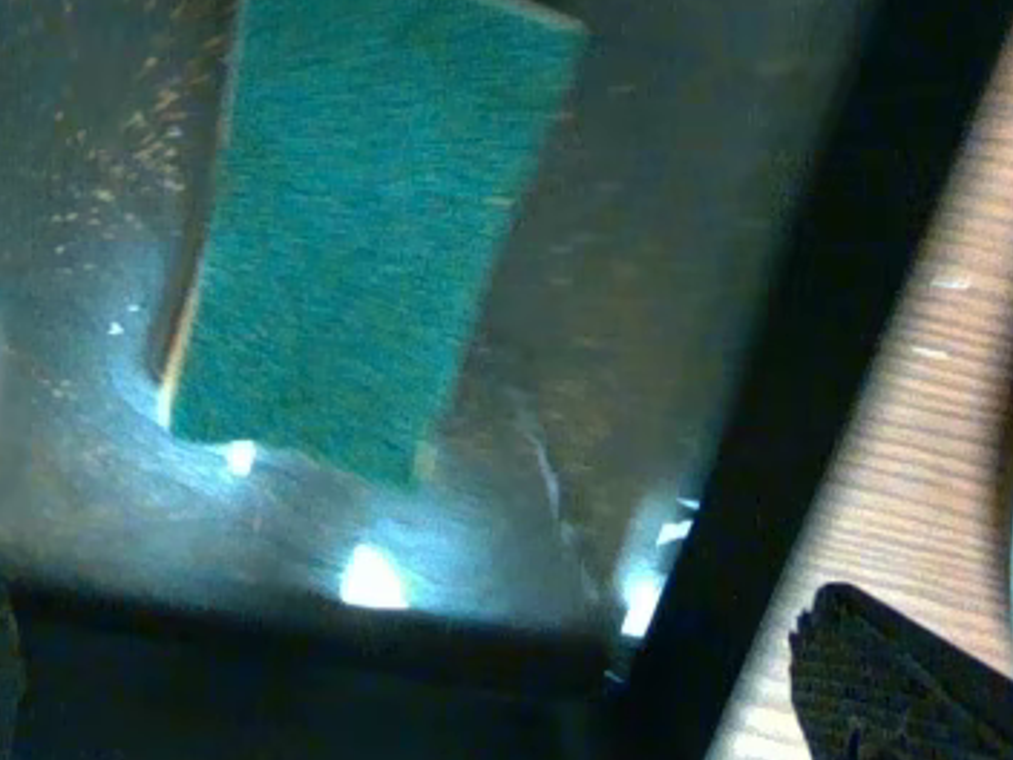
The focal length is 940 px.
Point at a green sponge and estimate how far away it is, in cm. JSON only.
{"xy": [364, 208], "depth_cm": 15.8}
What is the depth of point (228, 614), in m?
0.22
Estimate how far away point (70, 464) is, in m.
0.20
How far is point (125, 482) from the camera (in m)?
0.21
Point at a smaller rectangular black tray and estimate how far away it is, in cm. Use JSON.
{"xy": [833, 214], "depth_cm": 18.4}
